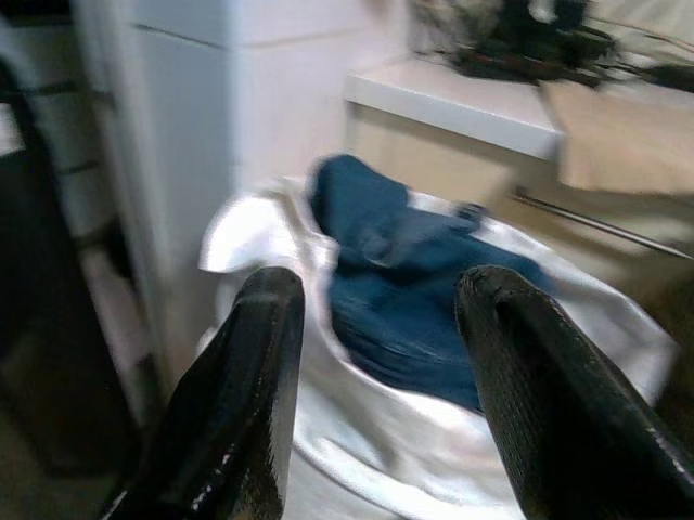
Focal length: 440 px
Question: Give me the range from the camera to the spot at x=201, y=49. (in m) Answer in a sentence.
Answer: I'd say 0.394 m.

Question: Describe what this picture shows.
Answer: Two dark gripper fingers reach towards a bundle of dark blue fabric lying in a white, bag-like holder, with a cluttered counter behind.

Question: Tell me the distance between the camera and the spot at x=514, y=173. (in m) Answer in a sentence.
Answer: Its depth is about 0.545 m.

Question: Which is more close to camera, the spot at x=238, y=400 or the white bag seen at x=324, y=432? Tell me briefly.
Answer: Should be the spot at x=238, y=400.

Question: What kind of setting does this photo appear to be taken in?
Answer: It appears to be an indoor room with pale cabinets or drawers and a white-topped counter.

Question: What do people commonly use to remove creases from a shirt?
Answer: An iron

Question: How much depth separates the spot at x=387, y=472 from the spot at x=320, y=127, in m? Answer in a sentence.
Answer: The spot at x=320, y=127 sits 0.265 m further back.

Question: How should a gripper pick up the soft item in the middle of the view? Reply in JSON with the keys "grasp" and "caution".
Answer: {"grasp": "pinch a raised fold of the fabric and lift straight up", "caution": "avoid catching the white material around it"}

